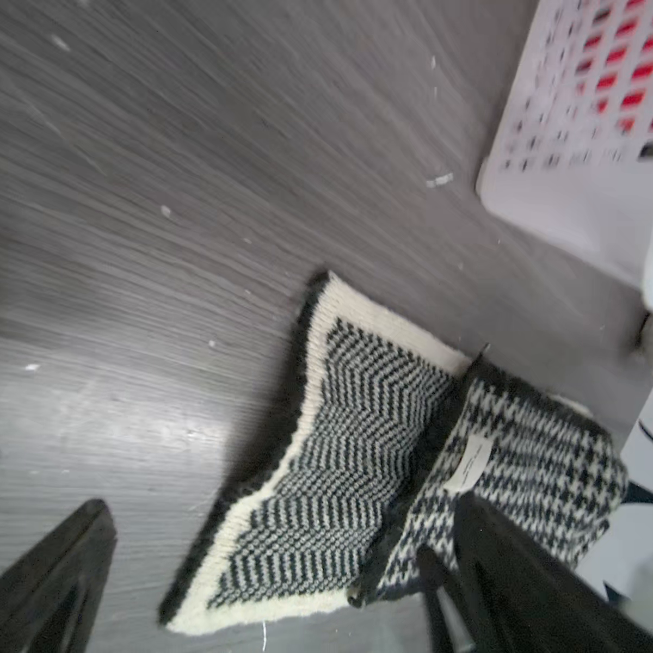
Prompt: If this picture were projected onto a translucent screen, which side would the white perforated basket at [630, 71] be on for someone watching from behind it: right or left?
Response: left

Prompt: Suppose the photo fades out column by column, beginning on the right. Is the white perforated basket at [630, 71] gone before the middle of the picture?
Response: yes

